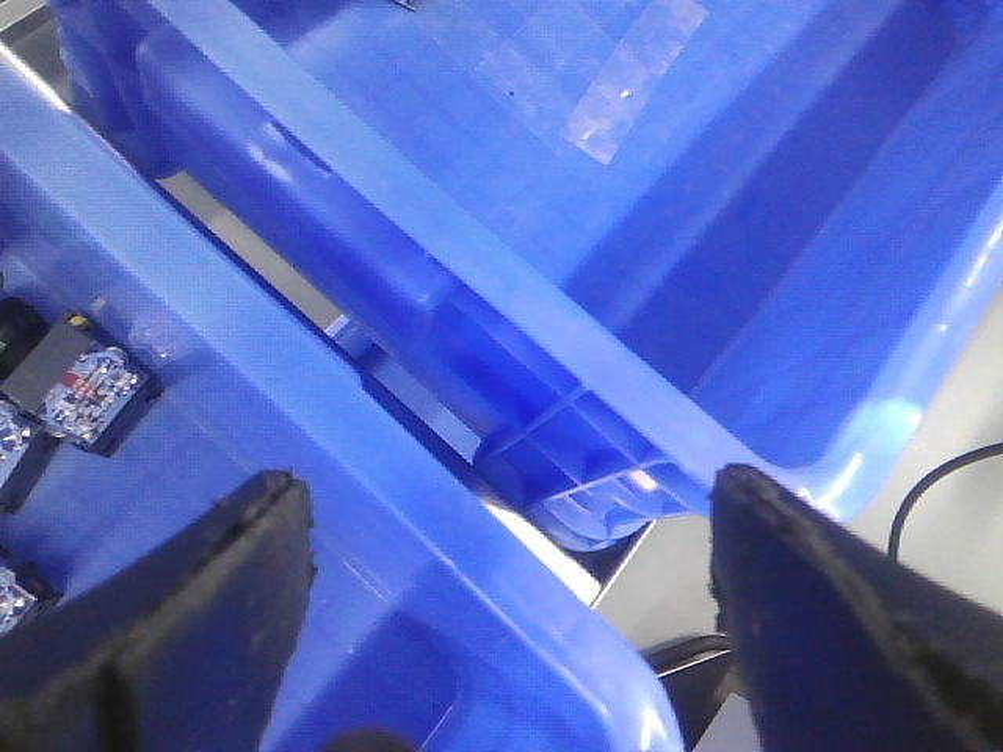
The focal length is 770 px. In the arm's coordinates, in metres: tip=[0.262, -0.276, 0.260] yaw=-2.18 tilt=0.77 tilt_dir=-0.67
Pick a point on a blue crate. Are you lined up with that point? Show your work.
Blue crate: at (444, 669)
Spot straight below the gripper: (478, 598)
Offset right in the image ~ -0.003 m
Offset up in the image ~ -0.010 m
Image right, in the arm's axes = (cos(yaw), sin(yaw)) = (cos(-2.18), sin(-2.18)) = (-0.572, -0.820)
Image up, in the arm's axes = (-sin(yaw), cos(yaw)) = (0.820, -0.572)
Move = offset right * image right + offset up * image up = -0.003 * (-0.572, -0.820) + (-0.010) * (0.820, -0.572) = (-0.006, 0.008) m
New position = tip + move = (0.262, -0.276) + (-0.006, 0.008) = (0.256, -0.268) m
Length of the move = sqrt((-0.006)**2 + 0.008**2) = 0.010 m
Lined up (within 0.02 m)? 0.010 < 0.02, so yes
